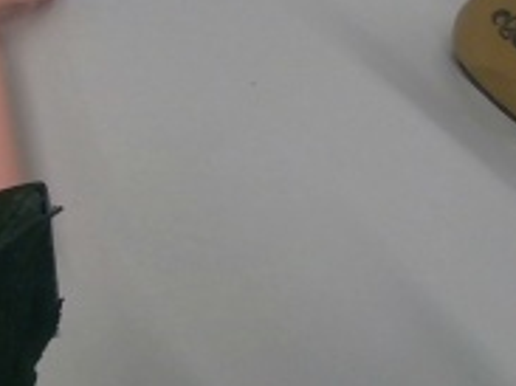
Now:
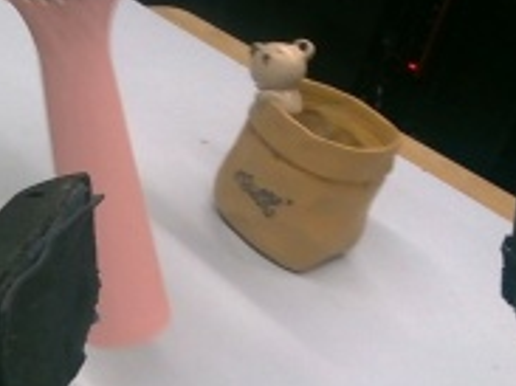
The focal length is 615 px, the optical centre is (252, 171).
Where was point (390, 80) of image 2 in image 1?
out of view
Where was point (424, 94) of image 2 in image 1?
out of view
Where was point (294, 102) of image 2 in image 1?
out of view
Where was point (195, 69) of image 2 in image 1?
out of view
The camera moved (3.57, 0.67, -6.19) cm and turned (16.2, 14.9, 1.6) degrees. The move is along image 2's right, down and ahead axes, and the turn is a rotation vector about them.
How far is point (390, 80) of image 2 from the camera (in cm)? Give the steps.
Same point in image 1: out of view, so can't triangulate
Depth ≈ 198.6 cm
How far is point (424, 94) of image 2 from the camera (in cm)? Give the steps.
Same point in image 1: out of view, so can't triangulate
Depth ≈ 190.6 cm
